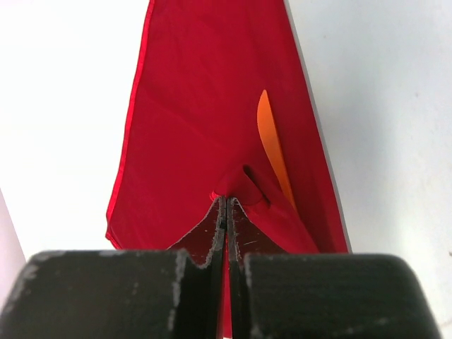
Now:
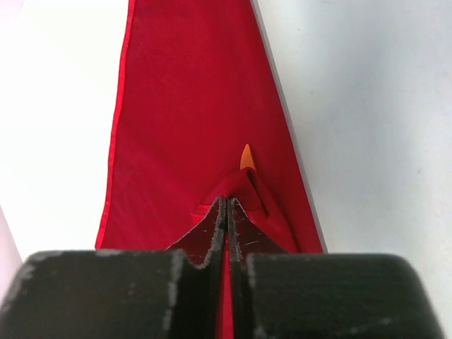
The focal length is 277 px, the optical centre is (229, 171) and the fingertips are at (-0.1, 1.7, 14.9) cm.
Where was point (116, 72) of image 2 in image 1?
[139, 35]
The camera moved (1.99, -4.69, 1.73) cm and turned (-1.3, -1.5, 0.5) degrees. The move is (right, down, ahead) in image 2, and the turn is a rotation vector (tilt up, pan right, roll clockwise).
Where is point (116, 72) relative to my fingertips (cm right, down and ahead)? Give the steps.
In image 1: (139, 35)
Lens distortion: small
With the camera's turn undone = (139, 35) rotated by (1.3, 1.5, -0.5) degrees = (145, 29)
Parallax in y = 29 - 72 = -43 px
Pixels from centre = 29 - 171 = -142 px
Depth = (focal length * move down - pixels from centre * move ahead) / parallax = (277 * (-4.69) - (-142) * 1.73) / (-43) = (-1299.13 - (-245.66)) / (-43) = -1053.47 / (-43) = 24.5 cm
Right of the camera = (x - centre x) * depth / focal length = (116 - 229) * 24.5 / 277 = -10.0 cm
Down from the camera = (y - centre y) * depth / focal length = (72 - 171) * 24.5 / 277 = -8.8 cm
From the fingertips = (right, down, depth) - fingertips = (-10.0, -8.8, 24.5) - (-0.1, 1.7, 14.9) = (-9.9, -10.5, 9.6) cm
Is that point where the fingertips would close? no
